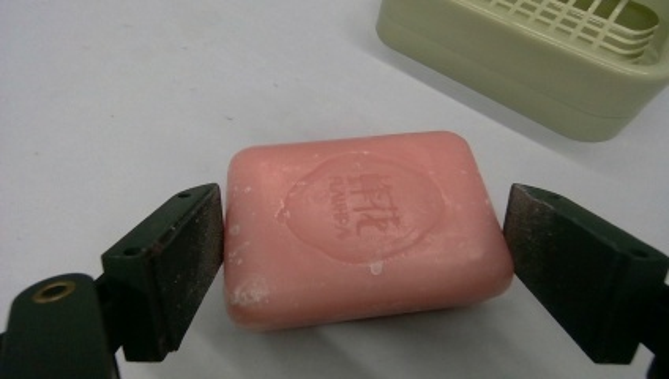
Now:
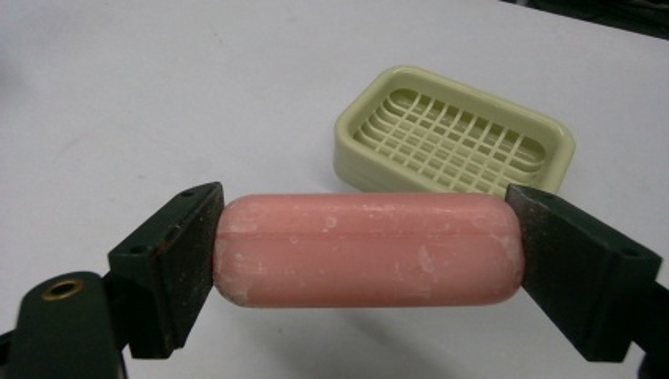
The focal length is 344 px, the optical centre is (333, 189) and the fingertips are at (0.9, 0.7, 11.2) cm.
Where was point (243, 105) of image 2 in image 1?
out of view
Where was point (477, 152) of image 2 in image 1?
[572, 7]
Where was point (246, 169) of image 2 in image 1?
[263, 27]
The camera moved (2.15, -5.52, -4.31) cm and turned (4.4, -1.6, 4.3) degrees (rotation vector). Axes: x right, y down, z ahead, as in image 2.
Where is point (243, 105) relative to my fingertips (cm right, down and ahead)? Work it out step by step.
Same point in image 1: out of view, so can't triangulate
Depth ≈ 26.4 cm
Right of the camera = (x - centre x) · depth / focal length = (243 - 333) · 26.4 / 344 = -6.9 cm
Down from the camera = (y - centre y) · depth / focal length = (105 - 189) · 26.4 / 344 = -6.4 cm
From the fingertips = (right, down, depth) - fingertips = (-6.9, -6.4, 26.4) - (0.9, 0.7, 11.2) = (-7.8, -7.1, 15.2) cm
Between the fingers? no
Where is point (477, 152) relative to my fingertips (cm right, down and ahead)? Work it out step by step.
Same point in image 1: (572, 7)
Lens distortion: small
With the camera's turn undone = (572, 7) rotated by (-4.4, 1.6, -4.3) degrees = (564, 19)
Shift in y = 19 - 152 = -133 px
Pixels from centre = 19 - 189 = -170 px
Depth = (focal length · move down - pixels from centre · move ahead) / shift = (344 · (-5.52) - (-170) · (-4.31)) / (-133) = (-1898.88 - 732.7) / (-133) = -2631.58 / (-133) = 19.8 cm
Right of the camera = (x - centre x) · depth / focal length = (477 - 333) · 19.8 / 344 = 8.3 cm
Down from the camera = (y - centre y) · depth / focal length = (152 - 189) · 19.8 / 344 = -2.1 cm
From the fingertips = (right, down, depth) - fingertips = (8.3, -2.1, 19.8) - (0.9, 0.7, 11.2) = (7.4, -2.8, 8.6) cm
Between the fingers? no
